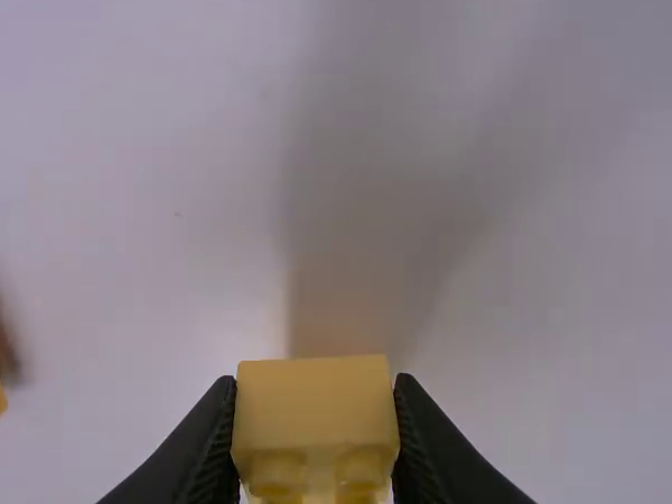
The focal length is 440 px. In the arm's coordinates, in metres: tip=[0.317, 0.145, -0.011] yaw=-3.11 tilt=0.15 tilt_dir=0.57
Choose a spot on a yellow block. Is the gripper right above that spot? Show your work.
Yellow block: pixel (315, 413)
Where the gripper would land: (318, 401)
Gap right in the picture ≈ 0.001 m
Gap up in the picture ≈ 0.006 m (measured parallel to the ground, though from here the point appears below the landing spot)
Picture right, in the arm's axes = (cos(yaw), sin(yaw)) = (cos(-3.11), sin(-3.11)) = (-1.000, -0.032)
Picture up, in the arm's axes = (-sin(yaw), cos(yaw)) = (0.032, -1.000)
Move = gap right * picture right + gap up * picture up = 0.001 * (-1.000, -0.032) + 0.006 * (0.032, -1.000) = (-0.001, -0.006) m
New position = tip + move = (0.317, 0.145) + (-0.001, -0.006) = (0.316, 0.139) m
Distance to move = sqrt((-0.001)^2 + (-0.006)^2) = 0.006 m
Lined up (within 0.02 m)? 0.006 < 0.02, so yes
